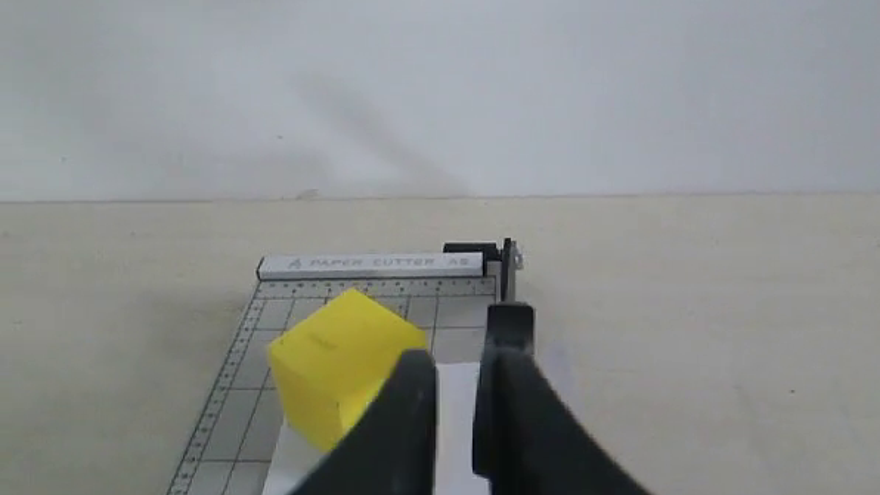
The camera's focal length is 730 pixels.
1. Distance from the jaw tips to the cube located at (332, 362) along the approach axis?
0.224 m
2. Which way is the cube located at (332, 362) from the fingertips, left or right, and how far?
left by 0.065 m
